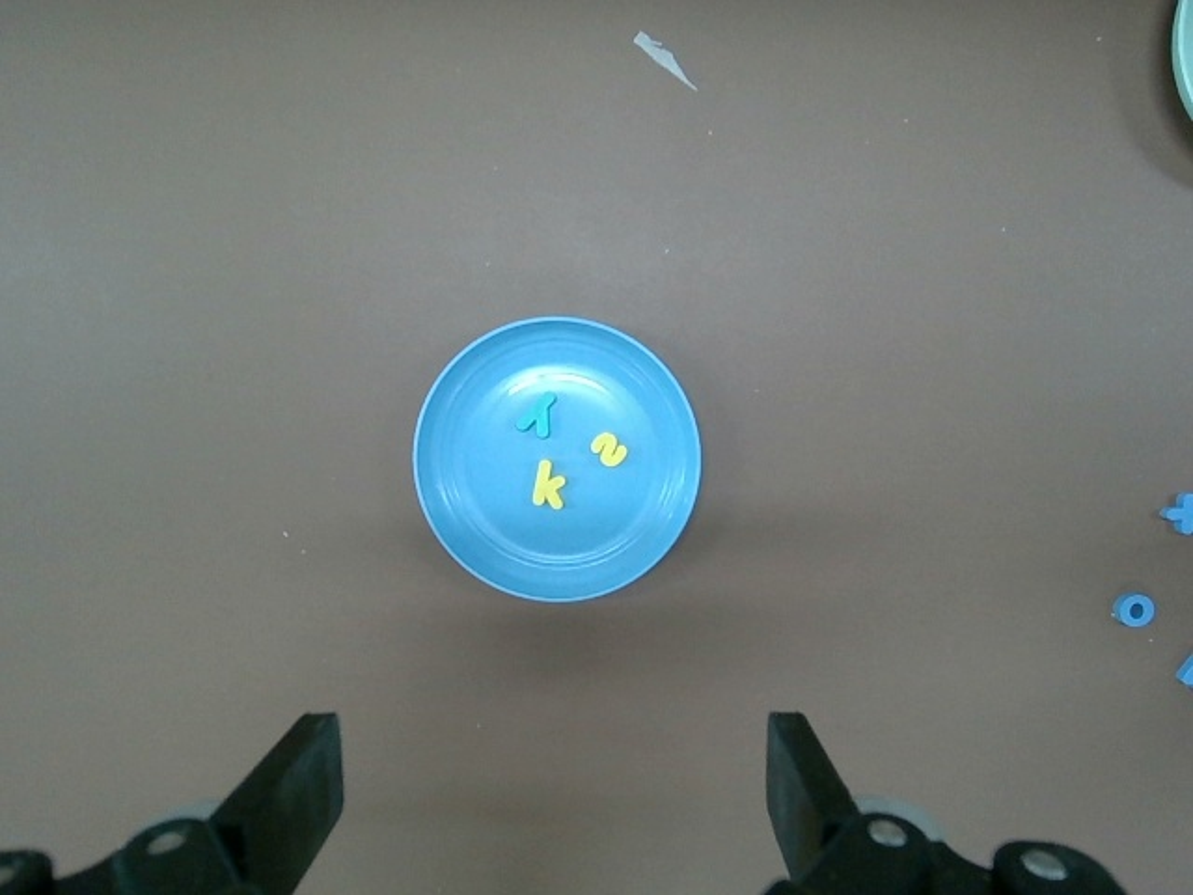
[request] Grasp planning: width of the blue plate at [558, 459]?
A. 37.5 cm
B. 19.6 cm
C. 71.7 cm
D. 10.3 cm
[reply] B
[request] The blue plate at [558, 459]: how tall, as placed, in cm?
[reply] 2.1 cm
